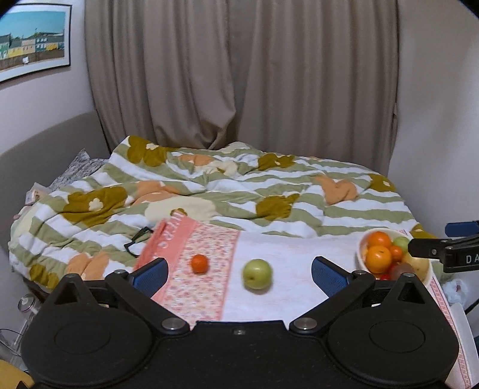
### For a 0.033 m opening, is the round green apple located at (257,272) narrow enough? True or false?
False

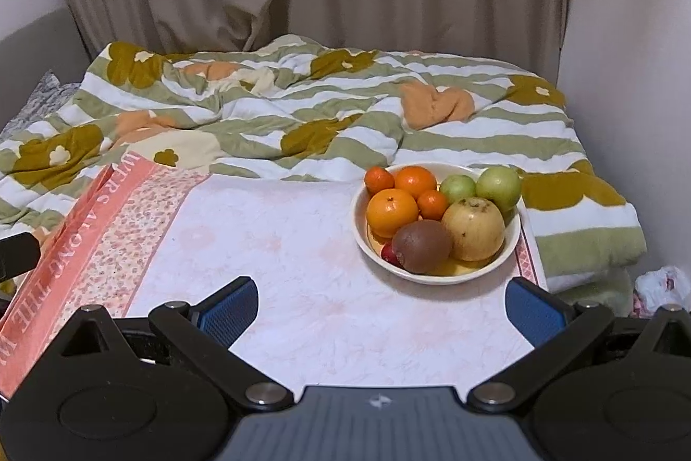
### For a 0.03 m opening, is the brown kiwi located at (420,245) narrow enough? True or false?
False

